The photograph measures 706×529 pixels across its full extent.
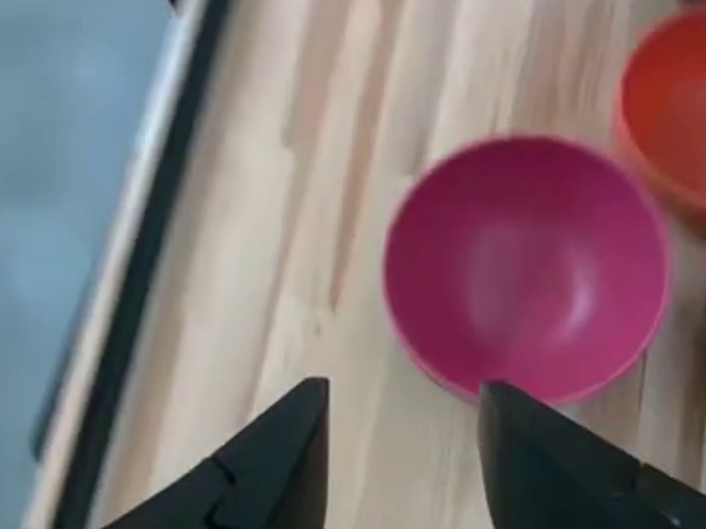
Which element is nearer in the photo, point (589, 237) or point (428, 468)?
point (589, 237)

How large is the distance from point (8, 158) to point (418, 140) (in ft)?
4.50

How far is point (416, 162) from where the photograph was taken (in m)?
0.51

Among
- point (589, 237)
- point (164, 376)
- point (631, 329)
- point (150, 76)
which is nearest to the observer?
point (631, 329)

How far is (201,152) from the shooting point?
1.716 feet

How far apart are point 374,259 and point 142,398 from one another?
0.20m

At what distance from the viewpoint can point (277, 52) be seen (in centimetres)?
54.4

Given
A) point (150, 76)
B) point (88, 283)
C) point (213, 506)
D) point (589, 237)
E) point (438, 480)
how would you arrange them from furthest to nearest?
point (150, 76) → point (88, 283) → point (438, 480) → point (589, 237) → point (213, 506)

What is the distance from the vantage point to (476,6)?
1.778 feet

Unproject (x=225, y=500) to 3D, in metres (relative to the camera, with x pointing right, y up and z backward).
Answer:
(-0.013, -0.024, -0.065)

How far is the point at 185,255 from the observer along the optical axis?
1.637 feet

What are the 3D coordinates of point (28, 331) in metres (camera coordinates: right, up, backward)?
(-0.722, -0.149, -1.425)

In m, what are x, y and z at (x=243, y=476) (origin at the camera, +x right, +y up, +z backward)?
(-0.012, -0.023, -0.070)

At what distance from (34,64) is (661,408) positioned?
166.8 cm

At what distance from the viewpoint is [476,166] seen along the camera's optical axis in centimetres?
38.4

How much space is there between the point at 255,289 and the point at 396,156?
15.1cm

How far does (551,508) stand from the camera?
73 mm

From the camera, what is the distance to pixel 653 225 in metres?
0.34

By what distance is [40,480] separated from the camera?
45.9 centimetres

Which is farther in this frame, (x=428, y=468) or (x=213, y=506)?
(x=428, y=468)

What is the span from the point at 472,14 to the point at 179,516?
1.781 ft

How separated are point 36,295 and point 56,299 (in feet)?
0.16

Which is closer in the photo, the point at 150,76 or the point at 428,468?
the point at 428,468
